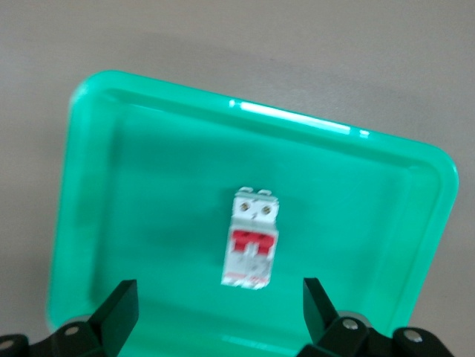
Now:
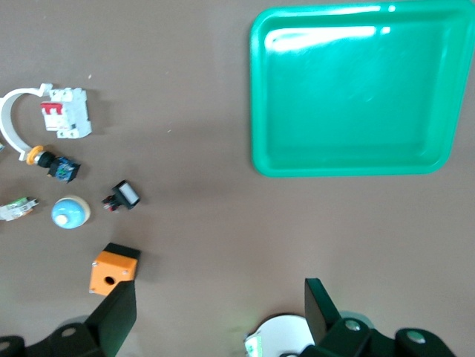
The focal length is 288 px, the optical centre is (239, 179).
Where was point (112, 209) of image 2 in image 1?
out of view
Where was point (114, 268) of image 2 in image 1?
out of view
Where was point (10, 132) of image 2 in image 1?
out of view
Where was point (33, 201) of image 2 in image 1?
out of view
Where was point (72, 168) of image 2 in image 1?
out of view
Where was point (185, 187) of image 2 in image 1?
out of view
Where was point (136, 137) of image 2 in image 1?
out of view
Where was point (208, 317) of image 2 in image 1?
out of view
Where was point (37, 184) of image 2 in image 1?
out of view
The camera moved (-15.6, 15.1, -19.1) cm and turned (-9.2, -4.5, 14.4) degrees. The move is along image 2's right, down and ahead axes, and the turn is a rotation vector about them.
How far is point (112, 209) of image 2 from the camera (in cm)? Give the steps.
Same point in image 1: out of view, so can't triangulate
Estimated depth: about 54.8 cm
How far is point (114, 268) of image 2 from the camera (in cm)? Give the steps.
Same point in image 1: out of view, so can't triangulate
Estimated depth: about 53.0 cm
